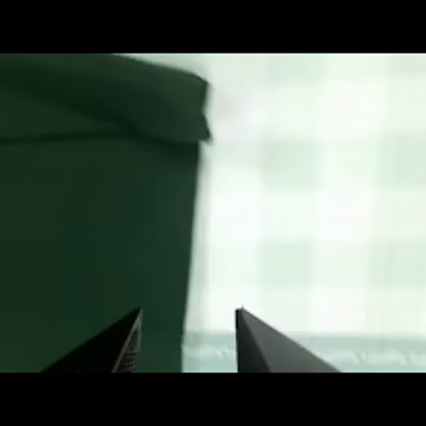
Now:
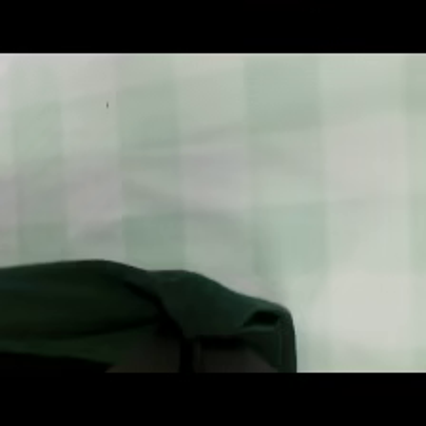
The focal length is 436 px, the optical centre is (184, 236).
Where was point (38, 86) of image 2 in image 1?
out of view
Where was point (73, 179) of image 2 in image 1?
out of view
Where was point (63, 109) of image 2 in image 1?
out of view
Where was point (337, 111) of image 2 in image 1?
out of view
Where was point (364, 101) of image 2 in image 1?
out of view
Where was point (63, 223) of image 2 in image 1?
out of view
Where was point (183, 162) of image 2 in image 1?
out of view
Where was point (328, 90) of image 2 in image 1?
out of view
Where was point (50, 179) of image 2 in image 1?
out of view
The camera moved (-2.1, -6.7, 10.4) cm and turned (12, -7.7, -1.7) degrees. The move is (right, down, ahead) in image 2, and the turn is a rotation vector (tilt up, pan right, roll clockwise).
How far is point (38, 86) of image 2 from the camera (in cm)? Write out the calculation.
In image 1: out of view, so can't triangulate
Depth ≈ 27.9 cm
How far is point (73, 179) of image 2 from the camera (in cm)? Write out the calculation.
In image 1: out of view, so can't triangulate
Depth ≈ 27.5 cm
